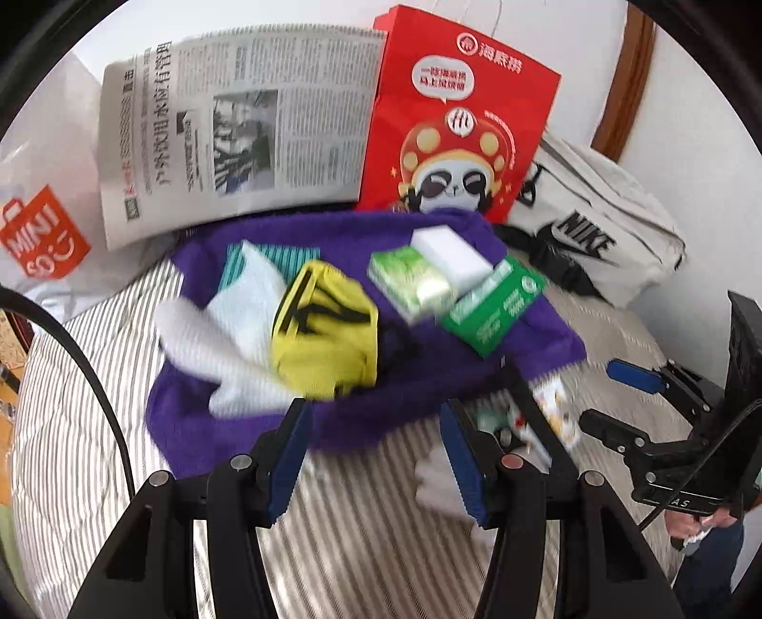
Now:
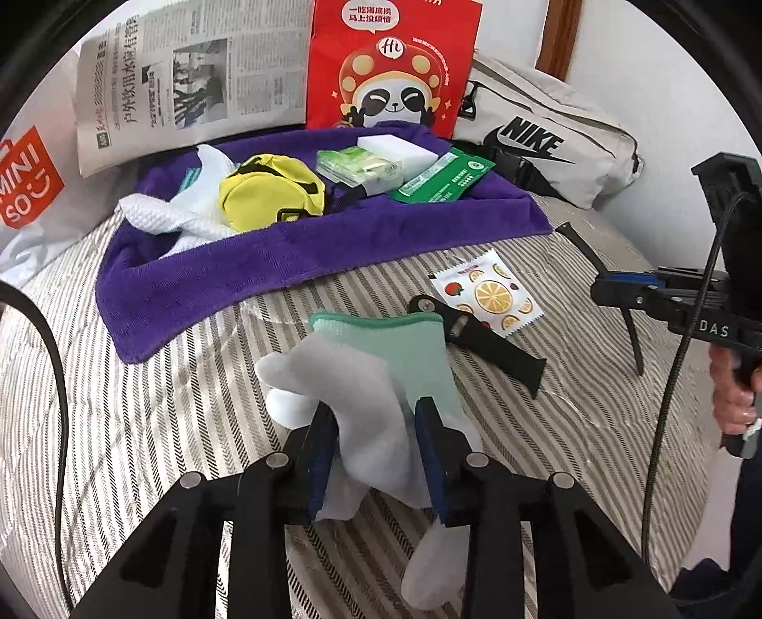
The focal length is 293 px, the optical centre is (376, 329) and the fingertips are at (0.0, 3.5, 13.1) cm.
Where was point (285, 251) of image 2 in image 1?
[342, 432]
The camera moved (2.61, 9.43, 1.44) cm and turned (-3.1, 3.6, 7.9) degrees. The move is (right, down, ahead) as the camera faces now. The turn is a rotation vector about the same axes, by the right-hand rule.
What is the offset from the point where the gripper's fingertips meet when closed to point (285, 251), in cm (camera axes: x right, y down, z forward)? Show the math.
Same point in image 1: (342, 432)
Lens distortion: small
With the camera's turn undone = (342, 432) rotated by (3.1, -3.6, -7.9) degrees = (337, 420)
Shift in y = 420 - 251 = 169 px
Pixels from centre = 420 - 329 = 91 px
Depth = (focal length × move down - pixels from centre × move ahead) / shift = (293 × 9.43 - 91 × 1.44) / 169 = (2762.99 - 131.04) / 169 = 2631.95 / 169 = 15.6 cm
Right of the camera ≈ -5.1 cm
Down from the camera ≈ -4.4 cm
Offset = (right, down, depth) - fingertips = (-5.1, -4.4, 15.6) - (0.0, 3.5, 13.1) = (-5.1, -7.9, 2.5) cm
Between the fingers? no
